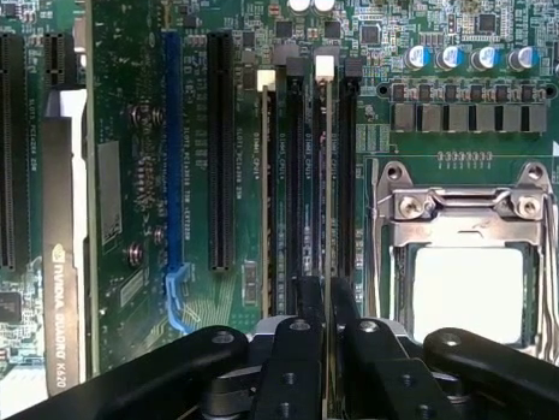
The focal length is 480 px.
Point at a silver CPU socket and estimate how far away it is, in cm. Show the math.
Pixel: (467, 267)
Edge pixels: (373, 262), (558, 262)
Apparent size = 558 - 373 = 185 px
Real size ≈ 7.3 cm
Depth = focal length · real size / apparent size = 480 · 7.3 / 185 = 18.9 cm
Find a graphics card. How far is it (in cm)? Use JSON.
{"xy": [63, 249], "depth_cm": 11.7}
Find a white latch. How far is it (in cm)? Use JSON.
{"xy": [325, 66], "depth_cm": 16.0}
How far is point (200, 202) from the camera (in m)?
0.186
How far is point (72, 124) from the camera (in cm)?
11.6
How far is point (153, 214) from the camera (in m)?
0.160
